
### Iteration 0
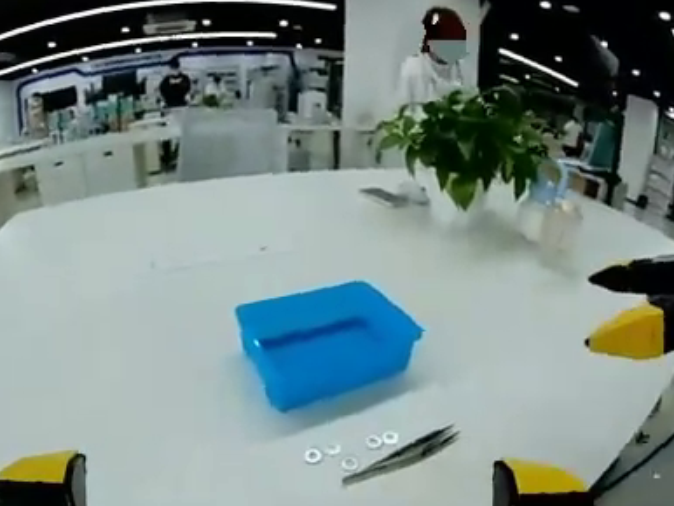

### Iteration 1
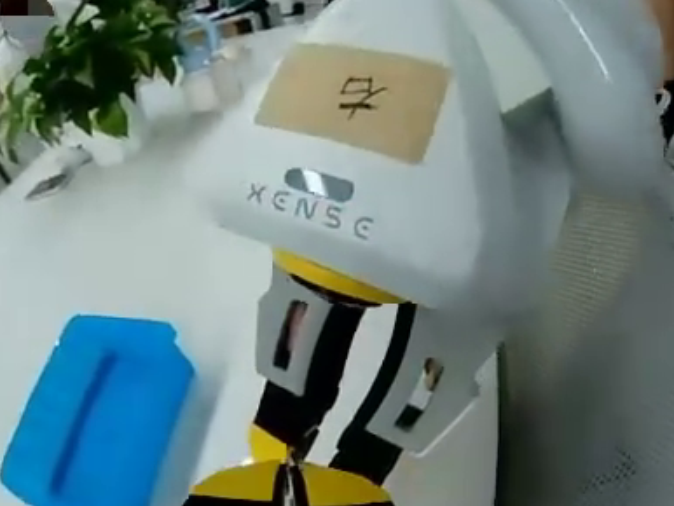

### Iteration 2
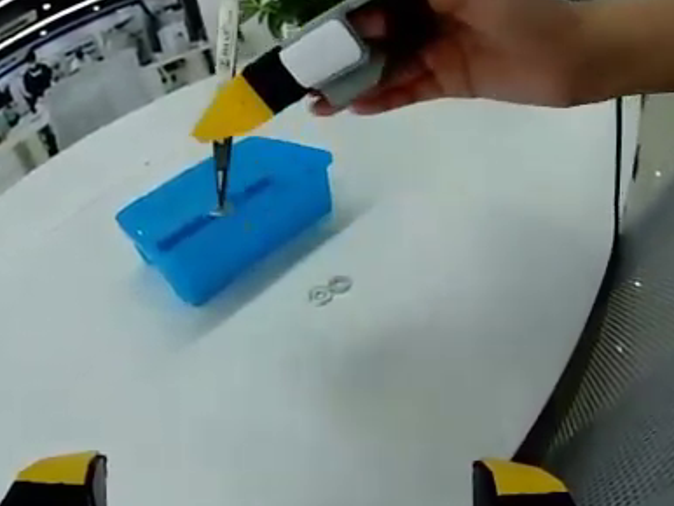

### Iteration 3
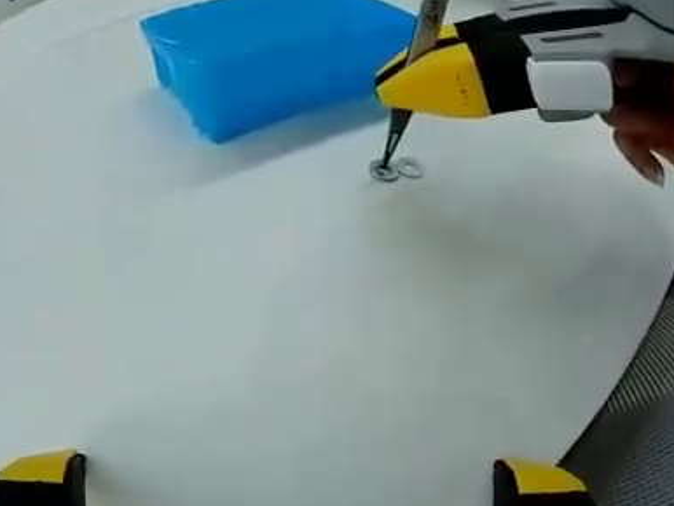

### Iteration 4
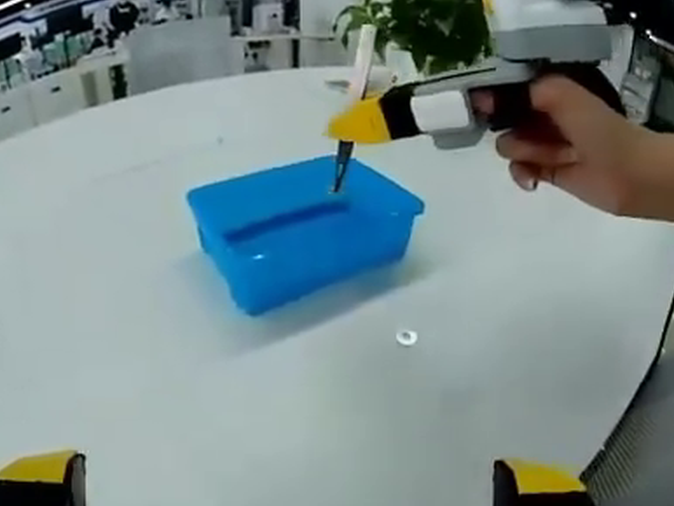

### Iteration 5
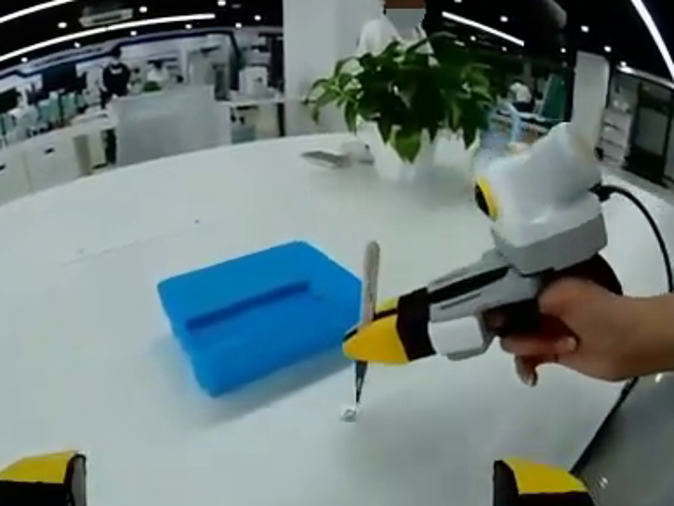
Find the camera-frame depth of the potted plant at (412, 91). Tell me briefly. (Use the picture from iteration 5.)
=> Around 0.61m.
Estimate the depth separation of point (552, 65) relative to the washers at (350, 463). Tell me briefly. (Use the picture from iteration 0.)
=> Something like 3.89m.
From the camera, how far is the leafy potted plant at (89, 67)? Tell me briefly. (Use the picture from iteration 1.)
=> Somewhere near 0.41m.
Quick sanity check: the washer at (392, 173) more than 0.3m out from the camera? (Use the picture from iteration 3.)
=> No
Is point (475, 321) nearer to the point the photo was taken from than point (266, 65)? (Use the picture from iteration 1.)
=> Yes
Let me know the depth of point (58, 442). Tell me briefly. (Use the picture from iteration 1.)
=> Depth: 0.21m.
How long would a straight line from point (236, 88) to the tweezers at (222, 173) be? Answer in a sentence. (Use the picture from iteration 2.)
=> They're about 0.05m apart.
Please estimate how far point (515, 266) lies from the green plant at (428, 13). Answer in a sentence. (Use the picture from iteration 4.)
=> I'd say 0.49m.
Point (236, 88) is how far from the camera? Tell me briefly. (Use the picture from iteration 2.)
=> About 0.15m from the camera.
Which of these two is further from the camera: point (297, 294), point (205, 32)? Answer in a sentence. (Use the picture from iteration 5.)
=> I'd go with point (205, 32).
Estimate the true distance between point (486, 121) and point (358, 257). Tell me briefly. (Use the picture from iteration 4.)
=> Looks like 0.15m.
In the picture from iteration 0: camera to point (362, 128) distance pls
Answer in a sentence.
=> Point (362, 128) sits about 3.06m away.
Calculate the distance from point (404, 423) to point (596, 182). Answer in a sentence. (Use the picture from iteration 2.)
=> My estimate is 0.34m.
